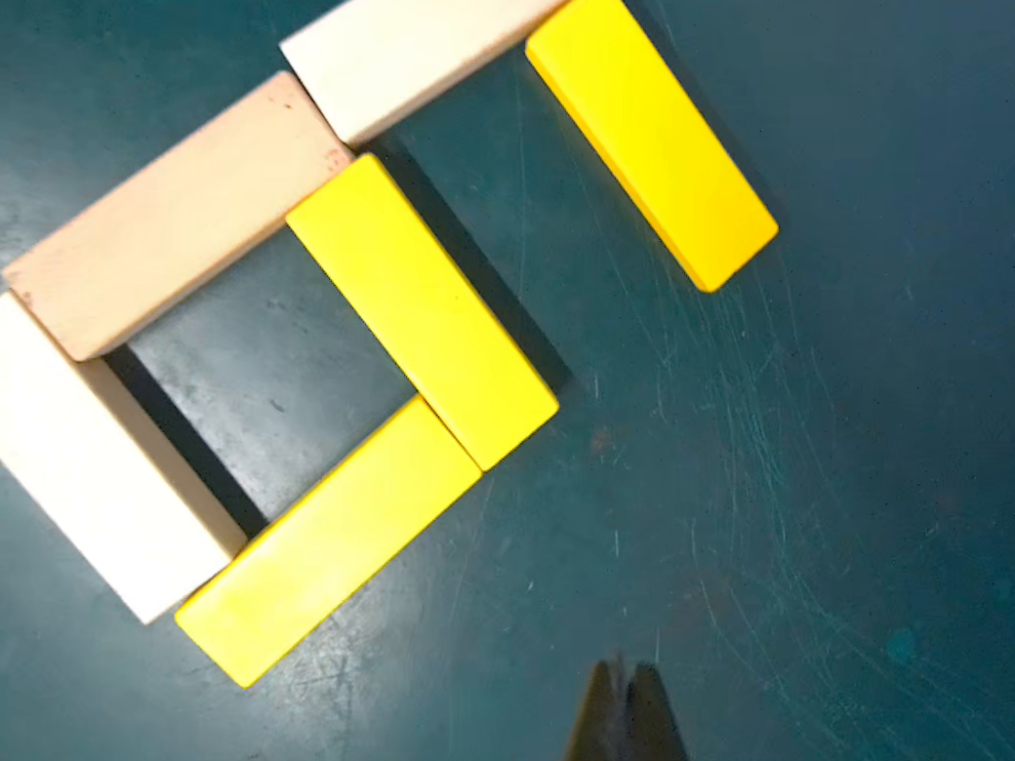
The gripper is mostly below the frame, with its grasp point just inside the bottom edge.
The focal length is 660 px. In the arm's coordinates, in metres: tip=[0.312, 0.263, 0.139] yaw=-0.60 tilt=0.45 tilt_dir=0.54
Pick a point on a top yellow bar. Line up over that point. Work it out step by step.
Top yellow bar: at (649, 132)
Spot straight below the gripper: (529, 490)
Offset right in the image ~ 0.036 m
Offset up in the image ~ 0.107 m
Image right, in the arm's axes = (cos(yaw), sin(yaw)) = (cos(-0.60), sin(-0.60)) = (0.825, -0.565)
Image up, in the arm's axes = (-sin(yaw), cos(yaw)) = (0.565, 0.825)
Move = offset right * image right + offset up * image up = 0.036 * (0.825, -0.565) + 0.107 * (0.565, 0.825) = (0.090, 0.068) m
New position = tip + move = (0.312, 0.263) + (0.090, 0.068) = (0.402, 0.331) m
Length of the move = sqrt(0.090**2 + 0.068**2) = 0.113 m
Lined up before the move (within 0.02 m)? 0.113 >= 0.02, so no
